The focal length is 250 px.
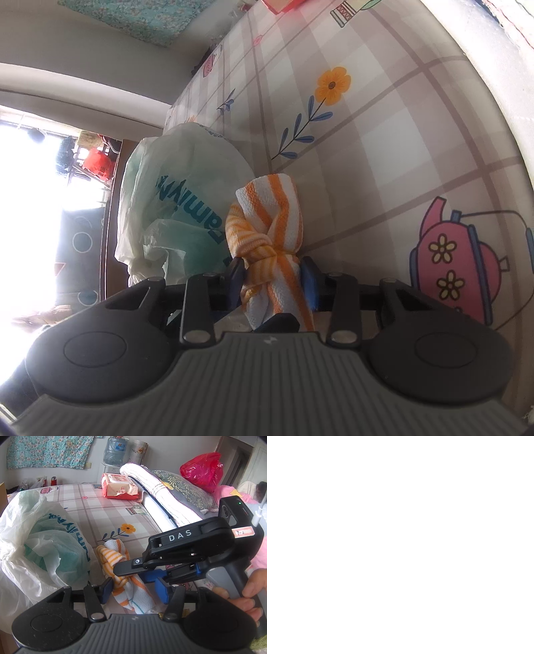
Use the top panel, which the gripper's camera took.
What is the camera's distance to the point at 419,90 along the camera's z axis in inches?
4.75

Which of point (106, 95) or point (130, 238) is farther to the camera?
point (106, 95)

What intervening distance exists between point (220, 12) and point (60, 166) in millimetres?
1982

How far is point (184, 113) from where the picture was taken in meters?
0.509

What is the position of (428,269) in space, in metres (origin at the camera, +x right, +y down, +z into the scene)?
(0.080, 0.032, 0.105)

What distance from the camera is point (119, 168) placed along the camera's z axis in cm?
35.6

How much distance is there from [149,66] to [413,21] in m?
1.883

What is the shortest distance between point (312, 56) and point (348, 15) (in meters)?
0.056

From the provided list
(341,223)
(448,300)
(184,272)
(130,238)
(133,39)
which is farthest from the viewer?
(133,39)

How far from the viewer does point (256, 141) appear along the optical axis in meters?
0.254

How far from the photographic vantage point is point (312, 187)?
0.182 metres

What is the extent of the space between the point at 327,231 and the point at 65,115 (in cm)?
191.8

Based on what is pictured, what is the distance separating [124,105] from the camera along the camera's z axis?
4.701ft

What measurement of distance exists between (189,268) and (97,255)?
2.519 metres

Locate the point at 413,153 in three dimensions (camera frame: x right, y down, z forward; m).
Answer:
(0.080, -0.028, 0.122)

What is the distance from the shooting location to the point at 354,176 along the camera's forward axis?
0.154m

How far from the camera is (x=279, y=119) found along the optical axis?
22.8cm

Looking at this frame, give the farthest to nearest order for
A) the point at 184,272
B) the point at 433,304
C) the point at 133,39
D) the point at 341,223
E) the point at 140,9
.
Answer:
1. the point at 133,39
2. the point at 140,9
3. the point at 184,272
4. the point at 341,223
5. the point at 433,304

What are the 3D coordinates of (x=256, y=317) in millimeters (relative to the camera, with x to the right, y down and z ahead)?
(-8, 62, 130)

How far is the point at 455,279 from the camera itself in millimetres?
92

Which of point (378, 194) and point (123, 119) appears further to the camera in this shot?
point (123, 119)

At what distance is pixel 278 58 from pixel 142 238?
242 mm

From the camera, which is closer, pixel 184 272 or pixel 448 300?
pixel 448 300
